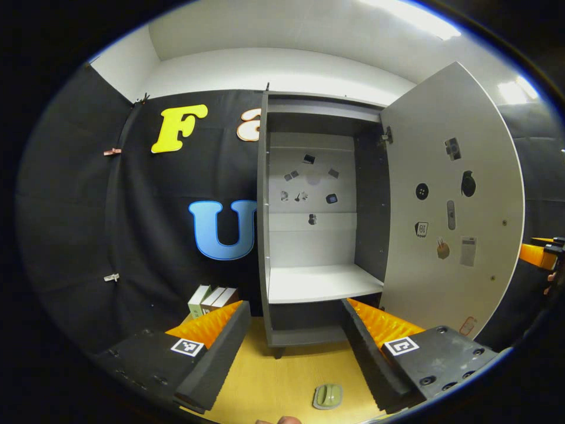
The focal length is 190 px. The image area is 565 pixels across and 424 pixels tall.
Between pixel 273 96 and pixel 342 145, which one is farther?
pixel 342 145

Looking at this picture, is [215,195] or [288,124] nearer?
[288,124]

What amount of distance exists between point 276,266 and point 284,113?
63.0 centimetres

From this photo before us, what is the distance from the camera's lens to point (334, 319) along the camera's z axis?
1.825ft

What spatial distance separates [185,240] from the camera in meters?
0.791

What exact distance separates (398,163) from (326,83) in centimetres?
91.6

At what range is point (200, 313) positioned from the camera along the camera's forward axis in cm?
47.4

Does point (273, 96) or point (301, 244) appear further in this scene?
point (301, 244)

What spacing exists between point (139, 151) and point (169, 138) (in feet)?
0.602

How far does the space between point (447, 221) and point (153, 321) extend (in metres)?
1.317

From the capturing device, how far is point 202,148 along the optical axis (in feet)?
2.640

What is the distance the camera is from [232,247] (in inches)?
32.79

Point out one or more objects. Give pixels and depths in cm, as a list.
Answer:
- cabinet door (450, 199): 25.0 cm

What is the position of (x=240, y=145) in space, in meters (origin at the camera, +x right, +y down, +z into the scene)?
(-0.204, -0.362, 0.835)

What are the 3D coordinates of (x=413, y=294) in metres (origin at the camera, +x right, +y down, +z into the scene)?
(0.306, 0.222, 0.324)

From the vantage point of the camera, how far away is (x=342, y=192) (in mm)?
758

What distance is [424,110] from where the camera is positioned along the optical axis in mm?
280

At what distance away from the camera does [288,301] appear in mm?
435
